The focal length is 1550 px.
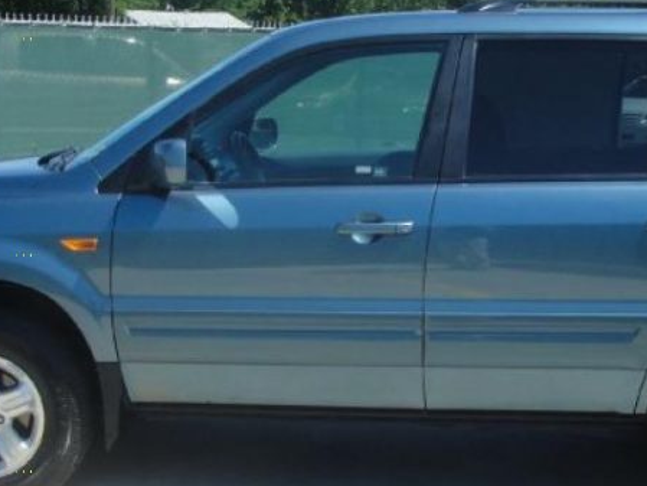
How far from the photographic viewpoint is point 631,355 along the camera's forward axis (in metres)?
5.92

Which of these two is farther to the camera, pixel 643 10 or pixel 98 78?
pixel 98 78

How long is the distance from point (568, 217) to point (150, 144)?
167 cm

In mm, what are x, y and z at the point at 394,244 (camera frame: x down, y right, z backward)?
(5, 272, -5972)

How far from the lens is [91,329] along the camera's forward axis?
6.19 metres

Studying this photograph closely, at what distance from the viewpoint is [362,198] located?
603cm

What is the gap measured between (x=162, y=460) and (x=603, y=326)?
2230 millimetres

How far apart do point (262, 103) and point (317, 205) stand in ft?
1.70

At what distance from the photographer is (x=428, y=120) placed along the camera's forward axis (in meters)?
6.13

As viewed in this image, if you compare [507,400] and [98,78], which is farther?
[98,78]

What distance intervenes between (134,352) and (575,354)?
5.69 feet

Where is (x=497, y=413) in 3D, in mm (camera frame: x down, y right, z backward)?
(670, 687, -6080)

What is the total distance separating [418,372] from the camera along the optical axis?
602 cm

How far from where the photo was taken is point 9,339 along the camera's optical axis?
6212mm

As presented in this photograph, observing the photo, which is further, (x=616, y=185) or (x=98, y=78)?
(x=98, y=78)

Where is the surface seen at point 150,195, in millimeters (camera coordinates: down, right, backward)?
(-187, -678, -6163)

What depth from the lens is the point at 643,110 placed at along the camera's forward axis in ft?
19.9

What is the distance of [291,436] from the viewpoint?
7.48 metres

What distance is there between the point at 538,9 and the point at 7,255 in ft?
7.86

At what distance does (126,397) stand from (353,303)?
1034 mm

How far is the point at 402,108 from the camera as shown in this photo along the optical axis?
631 cm
